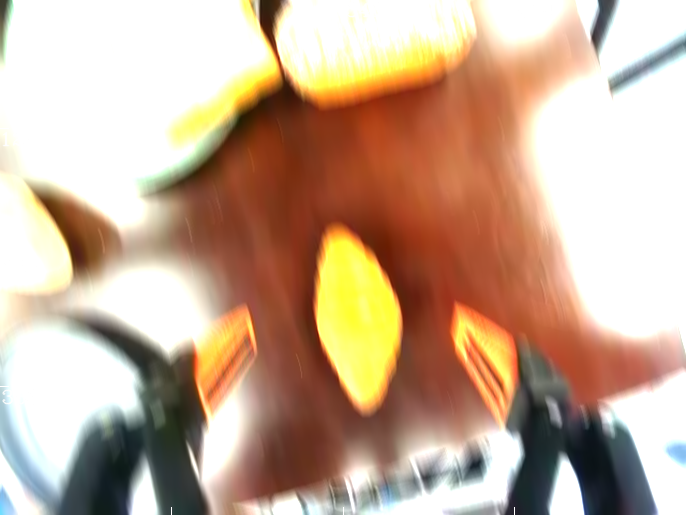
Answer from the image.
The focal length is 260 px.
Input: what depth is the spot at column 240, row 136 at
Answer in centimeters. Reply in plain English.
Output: About 22.4 centimetres.
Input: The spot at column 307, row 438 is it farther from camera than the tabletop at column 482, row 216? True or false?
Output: True.
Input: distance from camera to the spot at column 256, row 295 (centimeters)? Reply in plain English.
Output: Roughly 23.9 centimetres.
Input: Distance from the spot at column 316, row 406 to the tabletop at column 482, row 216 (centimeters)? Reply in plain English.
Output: 22.9 centimetres
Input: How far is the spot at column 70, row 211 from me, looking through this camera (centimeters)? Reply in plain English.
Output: Close to 24.8 centimetres.
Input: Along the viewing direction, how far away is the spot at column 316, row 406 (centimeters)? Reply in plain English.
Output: 24.5 centimetres or so.
